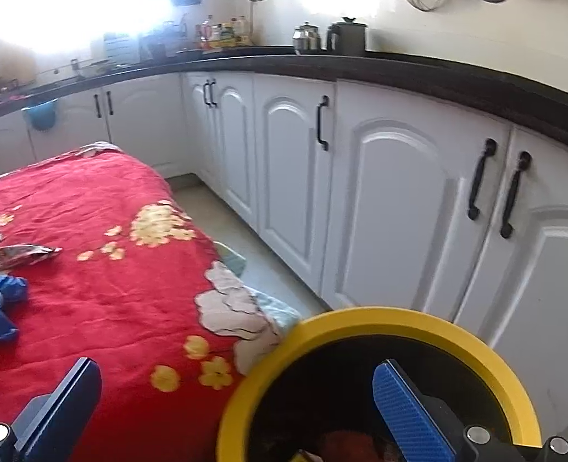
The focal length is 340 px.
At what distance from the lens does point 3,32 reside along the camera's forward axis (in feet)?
4.199

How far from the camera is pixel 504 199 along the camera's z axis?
0.411 meters

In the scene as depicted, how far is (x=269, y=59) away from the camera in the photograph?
81.2 cm

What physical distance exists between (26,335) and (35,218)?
0.800 feet

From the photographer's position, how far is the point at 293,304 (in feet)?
3.463

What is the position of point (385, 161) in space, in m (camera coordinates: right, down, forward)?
(0.195, -0.135, 0.615)

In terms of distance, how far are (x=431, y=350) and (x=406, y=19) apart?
1.187 m

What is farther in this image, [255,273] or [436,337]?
[255,273]

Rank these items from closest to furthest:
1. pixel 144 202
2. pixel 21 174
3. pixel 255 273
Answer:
1. pixel 144 202
2. pixel 21 174
3. pixel 255 273

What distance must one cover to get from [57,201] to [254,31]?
192.2cm

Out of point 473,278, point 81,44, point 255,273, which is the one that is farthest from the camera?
point 81,44

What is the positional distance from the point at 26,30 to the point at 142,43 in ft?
2.641

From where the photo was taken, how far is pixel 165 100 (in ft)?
5.269

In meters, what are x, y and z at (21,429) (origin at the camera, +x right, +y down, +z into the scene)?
(-0.066, 0.050, 0.055)

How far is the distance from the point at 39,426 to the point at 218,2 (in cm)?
251.0

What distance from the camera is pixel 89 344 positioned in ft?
0.666

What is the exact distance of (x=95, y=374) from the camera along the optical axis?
0.093m

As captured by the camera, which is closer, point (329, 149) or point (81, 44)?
point (329, 149)

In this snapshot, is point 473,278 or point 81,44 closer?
point 473,278

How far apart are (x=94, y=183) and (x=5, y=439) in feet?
1.615

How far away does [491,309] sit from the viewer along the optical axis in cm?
46.1

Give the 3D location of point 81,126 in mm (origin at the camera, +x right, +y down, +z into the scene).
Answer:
(-992, -559, 1418)

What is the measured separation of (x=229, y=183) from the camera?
1.405m
